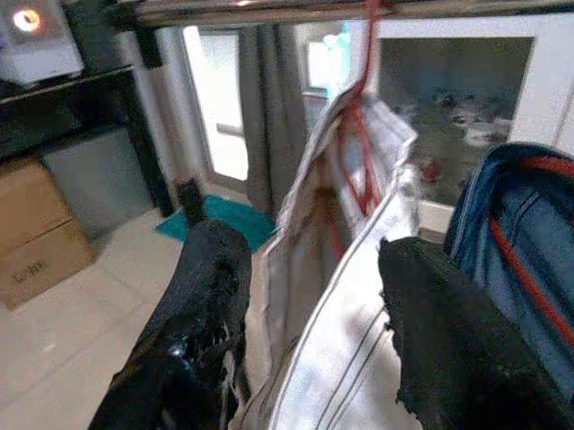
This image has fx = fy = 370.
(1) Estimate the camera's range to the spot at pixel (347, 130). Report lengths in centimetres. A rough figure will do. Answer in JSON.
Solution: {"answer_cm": 24}
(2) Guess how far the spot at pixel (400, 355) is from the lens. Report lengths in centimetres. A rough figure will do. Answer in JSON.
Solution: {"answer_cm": 9}
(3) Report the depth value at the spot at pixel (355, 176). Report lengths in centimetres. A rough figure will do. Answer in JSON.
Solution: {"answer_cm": 24}
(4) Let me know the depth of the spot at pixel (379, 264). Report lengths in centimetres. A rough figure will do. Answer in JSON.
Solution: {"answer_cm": 10}
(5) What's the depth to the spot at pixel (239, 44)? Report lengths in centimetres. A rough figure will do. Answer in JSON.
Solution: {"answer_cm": 116}
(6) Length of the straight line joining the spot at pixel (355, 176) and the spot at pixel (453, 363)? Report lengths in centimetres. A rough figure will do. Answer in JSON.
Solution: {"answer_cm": 19}
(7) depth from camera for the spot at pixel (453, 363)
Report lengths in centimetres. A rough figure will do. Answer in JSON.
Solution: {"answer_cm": 7}
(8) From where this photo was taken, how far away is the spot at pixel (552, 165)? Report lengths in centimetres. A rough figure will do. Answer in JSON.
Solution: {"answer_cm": 24}
